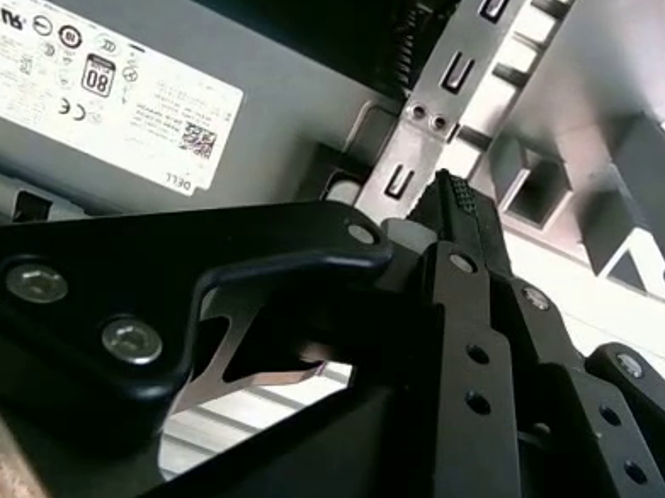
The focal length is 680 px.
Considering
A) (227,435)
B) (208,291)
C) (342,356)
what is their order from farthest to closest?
(227,435) → (342,356) → (208,291)

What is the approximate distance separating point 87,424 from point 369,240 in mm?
57

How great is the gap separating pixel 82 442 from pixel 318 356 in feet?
0.155

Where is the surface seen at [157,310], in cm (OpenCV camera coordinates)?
(-2.1, 0.8, 8.5)

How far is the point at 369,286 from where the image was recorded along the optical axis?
11.5 centimetres

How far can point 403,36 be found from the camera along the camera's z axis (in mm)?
268

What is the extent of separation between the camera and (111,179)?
0.232 m

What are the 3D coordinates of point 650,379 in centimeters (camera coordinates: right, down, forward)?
(5.6, 2.3, 11.2)

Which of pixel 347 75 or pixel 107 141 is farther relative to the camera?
pixel 107 141

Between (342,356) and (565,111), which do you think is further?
(565,111)

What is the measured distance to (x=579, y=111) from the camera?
348mm

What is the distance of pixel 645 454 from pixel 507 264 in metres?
0.053

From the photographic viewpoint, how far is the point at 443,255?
123 mm

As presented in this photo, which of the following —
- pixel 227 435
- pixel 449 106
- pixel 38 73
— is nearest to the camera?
pixel 449 106

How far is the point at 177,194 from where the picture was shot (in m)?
0.231

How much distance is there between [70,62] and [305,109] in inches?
2.83

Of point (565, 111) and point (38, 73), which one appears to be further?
point (565, 111)

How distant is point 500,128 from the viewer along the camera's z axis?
36.3 cm

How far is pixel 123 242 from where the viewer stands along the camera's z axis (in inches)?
3.73

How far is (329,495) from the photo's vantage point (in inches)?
2.84

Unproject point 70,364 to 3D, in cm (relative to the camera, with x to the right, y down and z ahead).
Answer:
(-2.8, 1.2, 7.5)

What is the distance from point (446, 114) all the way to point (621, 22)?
18.9 centimetres
